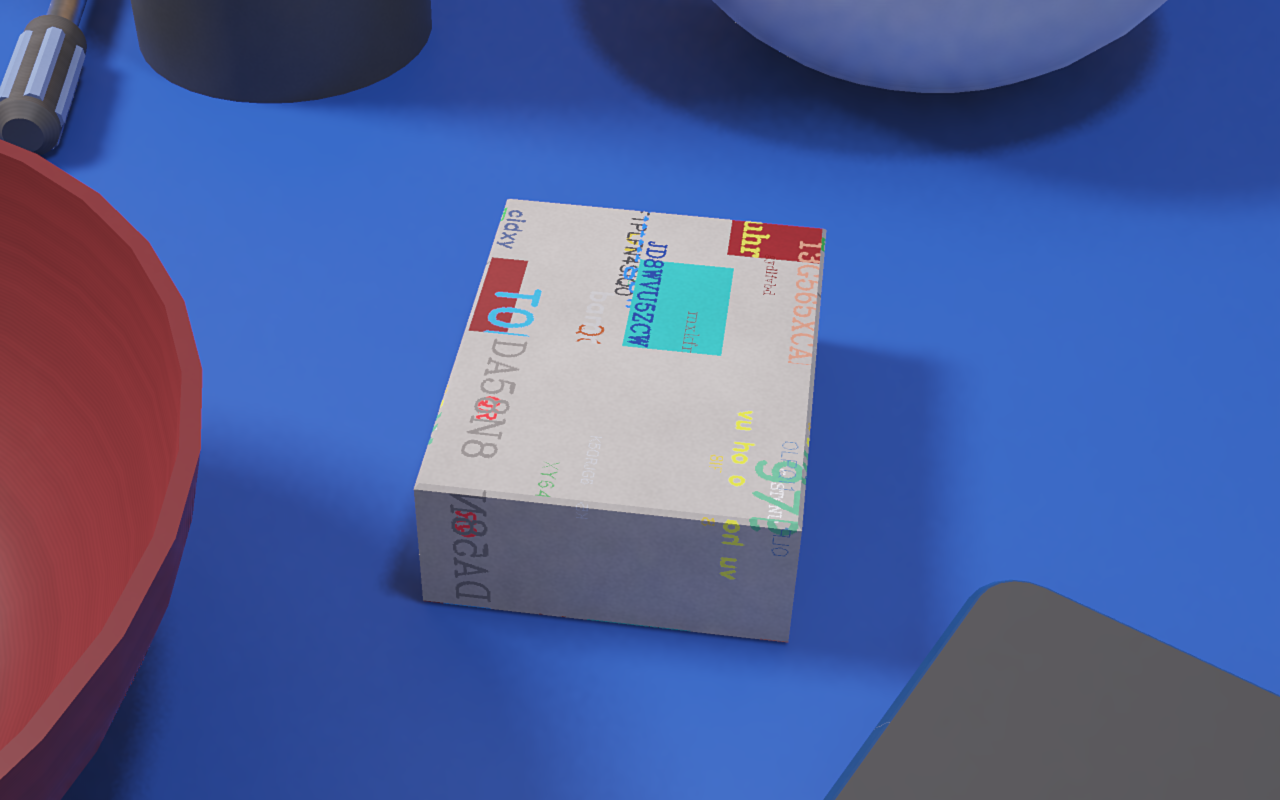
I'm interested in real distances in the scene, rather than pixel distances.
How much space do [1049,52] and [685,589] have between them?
0.18 m

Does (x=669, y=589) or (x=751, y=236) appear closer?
(x=669, y=589)

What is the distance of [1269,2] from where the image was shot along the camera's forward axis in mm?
481

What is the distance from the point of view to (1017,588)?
0.30 metres

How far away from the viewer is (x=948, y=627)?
0.978 ft

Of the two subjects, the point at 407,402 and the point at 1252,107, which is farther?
the point at 1252,107

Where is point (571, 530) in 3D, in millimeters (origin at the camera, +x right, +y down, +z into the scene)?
(-11, 22, 291)

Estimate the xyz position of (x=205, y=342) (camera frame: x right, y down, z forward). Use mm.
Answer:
(-90, -12, 361)

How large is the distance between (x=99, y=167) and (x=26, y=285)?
0.368ft

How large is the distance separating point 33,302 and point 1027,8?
21.8cm

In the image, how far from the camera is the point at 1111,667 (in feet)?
0.95

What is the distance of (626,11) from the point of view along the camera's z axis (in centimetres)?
46.9

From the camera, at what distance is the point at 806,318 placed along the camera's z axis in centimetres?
32.5

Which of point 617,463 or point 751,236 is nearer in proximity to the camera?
point 617,463

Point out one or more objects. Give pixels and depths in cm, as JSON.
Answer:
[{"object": "box", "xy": [628, 423], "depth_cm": 30.2}]

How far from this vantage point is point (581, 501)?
0.942ft

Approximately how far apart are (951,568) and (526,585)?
3.07 inches

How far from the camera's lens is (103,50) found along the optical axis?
0.45m
